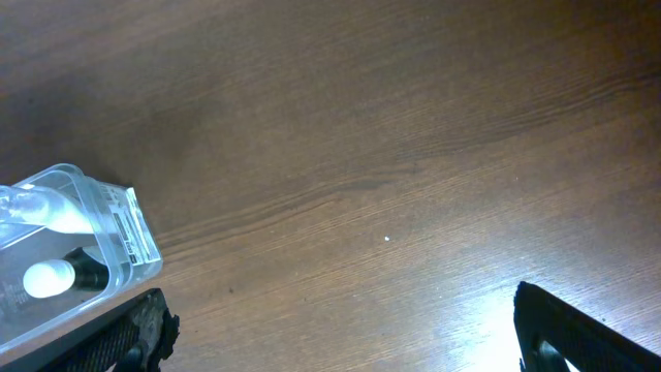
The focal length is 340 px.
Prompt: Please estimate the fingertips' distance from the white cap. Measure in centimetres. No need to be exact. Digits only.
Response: 30

